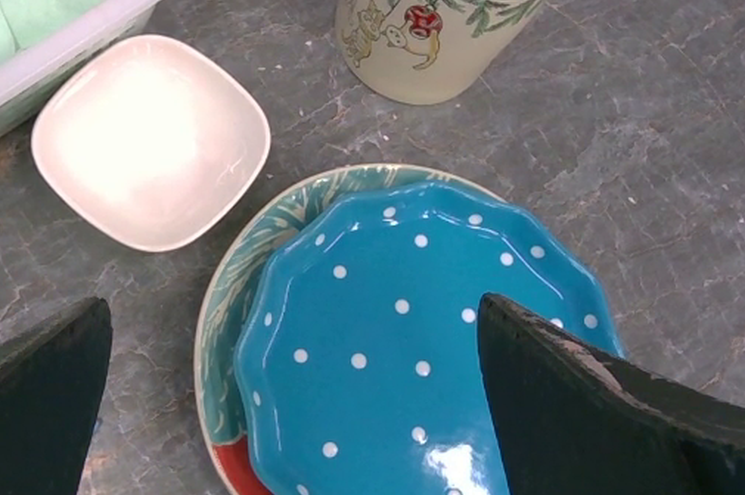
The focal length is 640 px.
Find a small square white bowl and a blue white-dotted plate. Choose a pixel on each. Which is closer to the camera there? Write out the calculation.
Small square white bowl: pixel (152, 134), depth: about 34.1 cm
Blue white-dotted plate: pixel (373, 444), depth: about 30.9 cm
Depths: 30.9 < 34.1
Answer: blue white-dotted plate
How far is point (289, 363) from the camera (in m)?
0.316
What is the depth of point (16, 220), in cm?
33.8
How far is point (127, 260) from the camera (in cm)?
34.1
